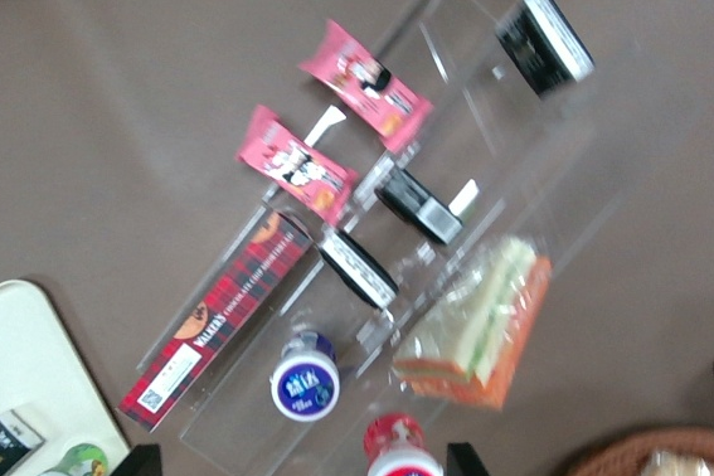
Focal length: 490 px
With respect to the fingers, the sandwich is located on the right.
Ignoring sideways offset, the sandwich is ahead of the fingertips along the tool axis by 0.163 meters.
